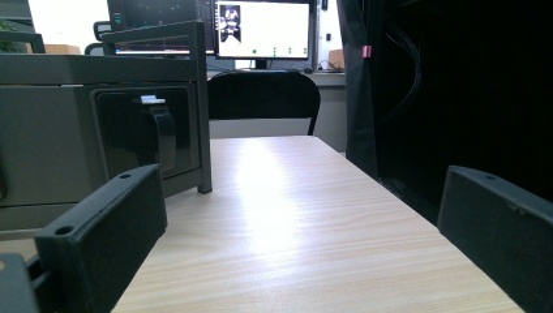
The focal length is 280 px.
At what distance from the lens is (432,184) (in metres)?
1.281

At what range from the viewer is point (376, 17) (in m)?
1.286

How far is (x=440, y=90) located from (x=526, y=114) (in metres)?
0.342

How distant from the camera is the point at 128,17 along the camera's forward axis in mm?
1749

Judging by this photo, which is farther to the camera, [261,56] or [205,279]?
[261,56]

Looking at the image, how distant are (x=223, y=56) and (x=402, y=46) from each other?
107.6 cm

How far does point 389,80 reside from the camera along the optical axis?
1.357 m

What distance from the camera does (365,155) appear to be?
139.8cm

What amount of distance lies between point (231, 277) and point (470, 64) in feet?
4.128

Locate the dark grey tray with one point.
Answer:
[44,131]

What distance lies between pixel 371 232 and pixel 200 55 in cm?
26.1

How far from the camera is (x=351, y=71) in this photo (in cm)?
139.5

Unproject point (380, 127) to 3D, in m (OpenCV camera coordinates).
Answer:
(0.521, -0.146, 1.405)

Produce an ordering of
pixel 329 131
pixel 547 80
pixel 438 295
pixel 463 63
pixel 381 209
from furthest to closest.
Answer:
1. pixel 329 131
2. pixel 463 63
3. pixel 547 80
4. pixel 381 209
5. pixel 438 295

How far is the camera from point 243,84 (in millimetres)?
955

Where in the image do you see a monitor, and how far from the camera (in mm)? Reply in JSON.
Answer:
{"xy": [262, 30], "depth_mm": 1826}

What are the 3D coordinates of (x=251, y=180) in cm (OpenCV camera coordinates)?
(-3.3, 3.4, 39.9)

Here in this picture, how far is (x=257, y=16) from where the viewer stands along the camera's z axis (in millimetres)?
1802

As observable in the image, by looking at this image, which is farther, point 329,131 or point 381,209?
point 329,131
